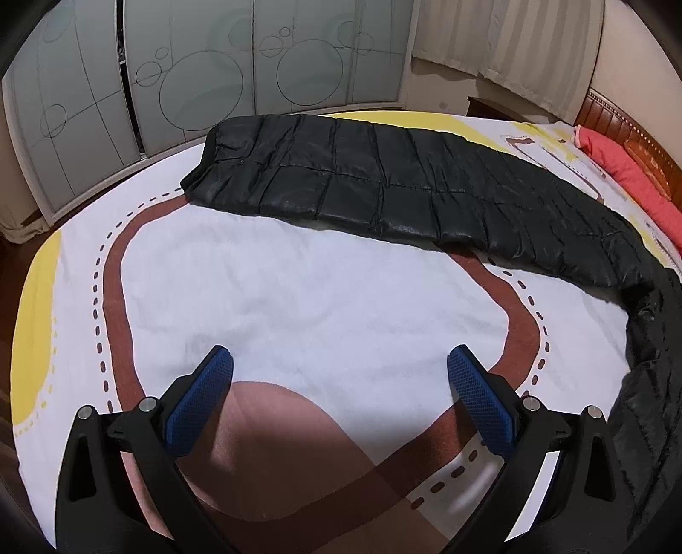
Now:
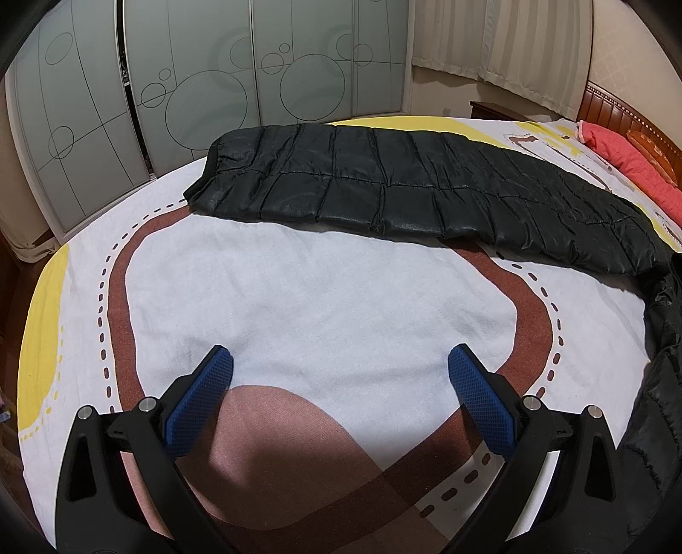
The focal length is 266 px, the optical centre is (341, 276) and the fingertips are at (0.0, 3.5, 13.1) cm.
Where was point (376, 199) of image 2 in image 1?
[375, 199]
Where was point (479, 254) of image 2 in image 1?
[472, 259]
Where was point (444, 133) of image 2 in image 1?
[443, 133]
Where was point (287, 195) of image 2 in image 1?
[286, 190]
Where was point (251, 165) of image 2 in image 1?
[250, 156]
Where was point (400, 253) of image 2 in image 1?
[396, 255]
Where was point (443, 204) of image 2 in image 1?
[439, 208]
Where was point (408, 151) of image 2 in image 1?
[407, 151]
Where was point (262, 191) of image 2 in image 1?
[261, 183]
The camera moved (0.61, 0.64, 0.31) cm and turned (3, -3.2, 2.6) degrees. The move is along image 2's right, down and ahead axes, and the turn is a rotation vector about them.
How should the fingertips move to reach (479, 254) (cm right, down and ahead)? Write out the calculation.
In image 1: (472, 259)
Lens distortion: too large to triangulate
Depth ≈ 14.3 cm
Right of the camera ≈ 8.3 cm
Down from the camera ≈ -1.4 cm
From the fingertips = (right, down, depth) − fingertips = (8.3, -1.4, 14.3) − (0.0, 3.5, 13.1) = (8.3, -4.9, 1.2) cm
Between the fingers? no
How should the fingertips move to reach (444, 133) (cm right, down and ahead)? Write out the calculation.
In image 1: (443, 133)
Lens distortion: too large to triangulate
Depth ≈ 23.6 cm
Right of the camera ≈ 10.9 cm
Down from the camera ≈ -15.1 cm
From the fingertips = (right, down, depth) − fingertips = (10.9, -15.1, 23.6) − (0.0, 3.5, 13.1) = (10.9, -18.6, 10.5) cm
Between the fingers? no
